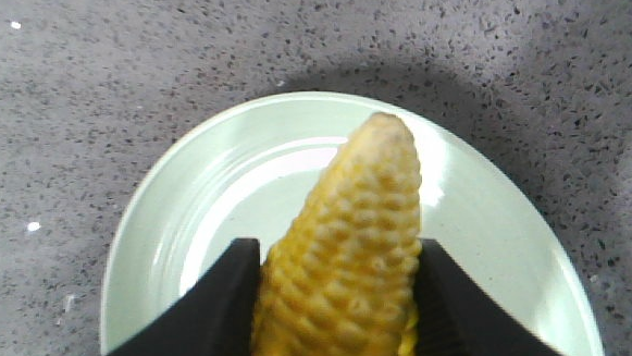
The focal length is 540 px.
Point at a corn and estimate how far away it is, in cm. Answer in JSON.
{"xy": [333, 340], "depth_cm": 9.9}
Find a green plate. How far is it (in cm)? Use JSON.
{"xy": [236, 178], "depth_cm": 22.3}
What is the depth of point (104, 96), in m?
0.27
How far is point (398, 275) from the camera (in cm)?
10.4
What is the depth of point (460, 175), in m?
0.18
